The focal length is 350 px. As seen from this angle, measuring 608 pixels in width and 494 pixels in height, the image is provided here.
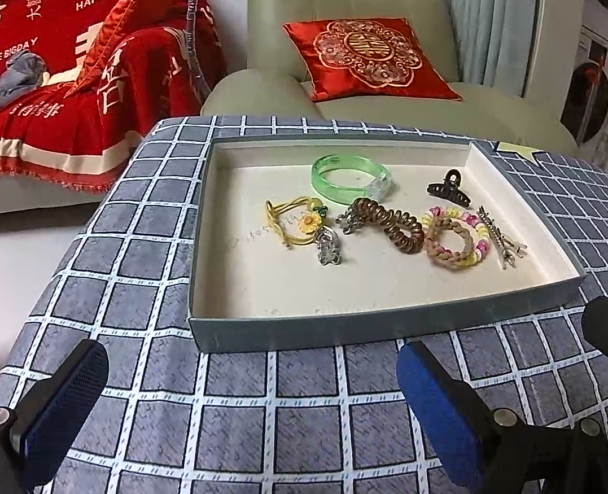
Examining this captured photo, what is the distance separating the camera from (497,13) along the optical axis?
0.879 metres

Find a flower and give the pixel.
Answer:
[310,222]

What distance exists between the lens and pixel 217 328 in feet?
0.562

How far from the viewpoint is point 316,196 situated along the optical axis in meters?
0.304

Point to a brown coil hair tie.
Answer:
[390, 227]

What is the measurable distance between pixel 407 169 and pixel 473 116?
0.568 metres

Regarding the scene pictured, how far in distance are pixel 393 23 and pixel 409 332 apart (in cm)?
108.1

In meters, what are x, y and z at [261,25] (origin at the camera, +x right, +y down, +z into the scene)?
(-0.117, -0.739, 0.990)

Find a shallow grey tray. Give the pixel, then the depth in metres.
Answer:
(384,326), 0.190 metres

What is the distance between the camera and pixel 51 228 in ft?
3.390

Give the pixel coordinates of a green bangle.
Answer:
(351, 180)

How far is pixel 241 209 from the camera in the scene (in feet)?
0.935

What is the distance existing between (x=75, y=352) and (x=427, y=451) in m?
0.170

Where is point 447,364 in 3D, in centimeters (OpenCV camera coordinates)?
(9.0, 7.1, 19.3)

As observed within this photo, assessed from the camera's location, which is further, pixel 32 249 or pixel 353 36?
pixel 32 249

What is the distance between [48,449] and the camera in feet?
0.182

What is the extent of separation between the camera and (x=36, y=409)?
0.058 meters

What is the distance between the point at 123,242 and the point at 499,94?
108.1 centimetres

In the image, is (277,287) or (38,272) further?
(38,272)

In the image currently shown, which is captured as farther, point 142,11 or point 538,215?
point 142,11

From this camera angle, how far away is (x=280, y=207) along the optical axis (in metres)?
0.282

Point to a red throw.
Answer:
(18,109)
